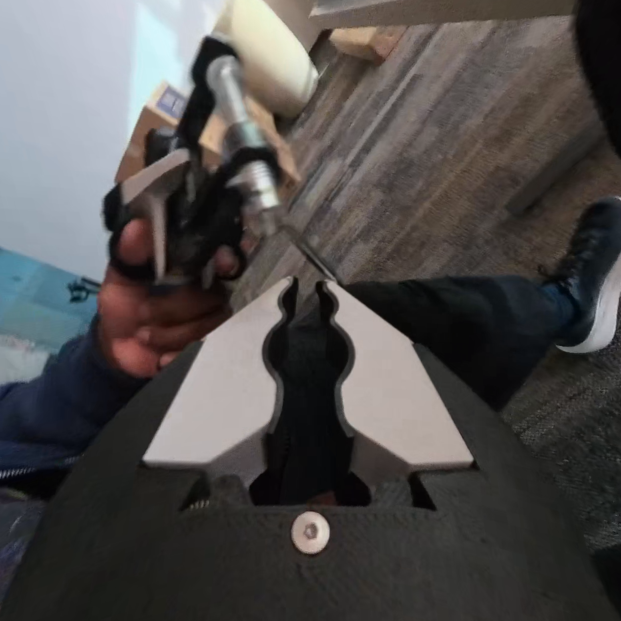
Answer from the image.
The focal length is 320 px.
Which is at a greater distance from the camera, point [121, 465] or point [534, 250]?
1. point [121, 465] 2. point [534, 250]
2. point [534, 250]
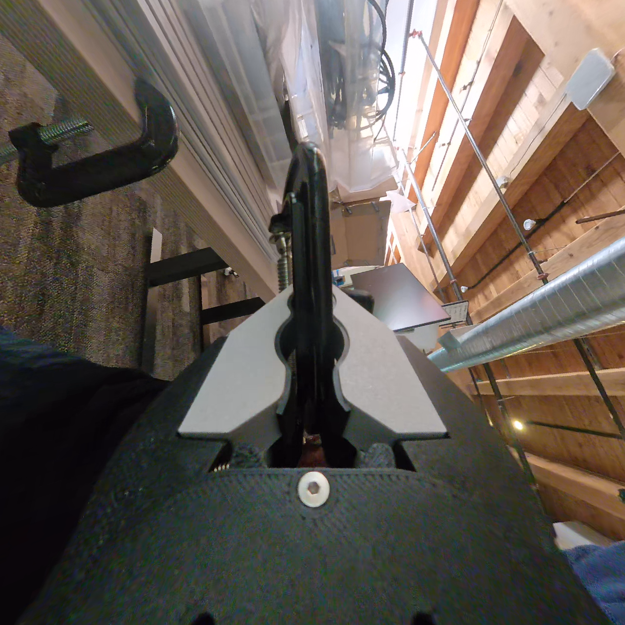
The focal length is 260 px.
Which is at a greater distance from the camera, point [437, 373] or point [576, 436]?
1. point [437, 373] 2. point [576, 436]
2. point [576, 436]
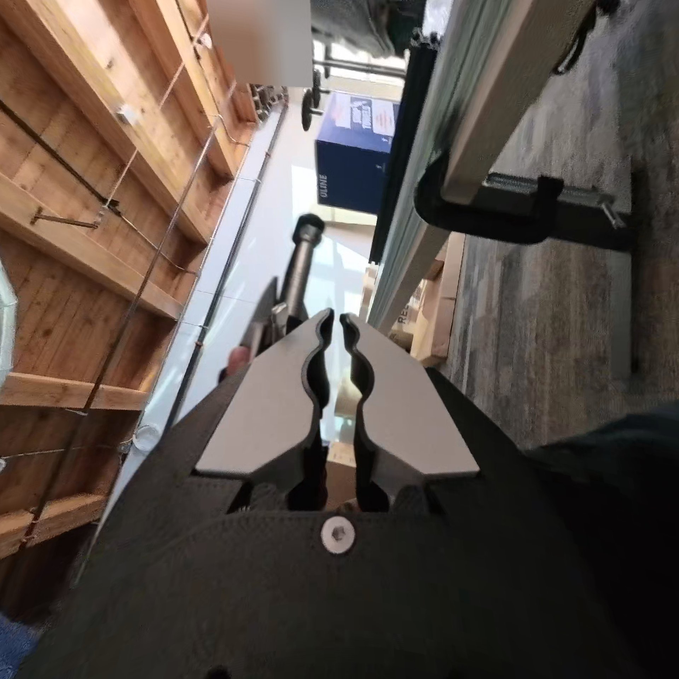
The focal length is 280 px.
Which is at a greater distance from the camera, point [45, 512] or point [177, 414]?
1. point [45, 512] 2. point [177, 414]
2. point [177, 414]
